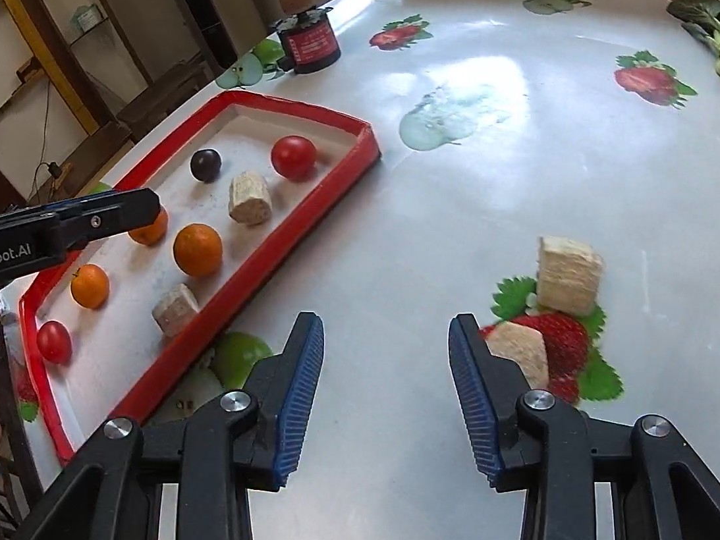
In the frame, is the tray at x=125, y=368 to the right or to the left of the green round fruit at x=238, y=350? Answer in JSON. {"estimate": "left"}
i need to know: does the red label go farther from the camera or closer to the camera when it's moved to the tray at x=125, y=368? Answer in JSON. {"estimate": "closer"}
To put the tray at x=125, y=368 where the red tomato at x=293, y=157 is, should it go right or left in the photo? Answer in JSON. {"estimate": "right"}
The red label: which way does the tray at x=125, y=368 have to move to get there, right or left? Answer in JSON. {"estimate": "right"}
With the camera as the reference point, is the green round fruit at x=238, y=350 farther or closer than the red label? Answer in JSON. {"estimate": "closer"}
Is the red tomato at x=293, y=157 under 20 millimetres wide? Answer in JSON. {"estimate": false}
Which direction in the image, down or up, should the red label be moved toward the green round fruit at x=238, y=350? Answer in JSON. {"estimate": "down"}
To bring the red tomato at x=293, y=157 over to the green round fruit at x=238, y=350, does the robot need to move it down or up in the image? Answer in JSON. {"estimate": "down"}
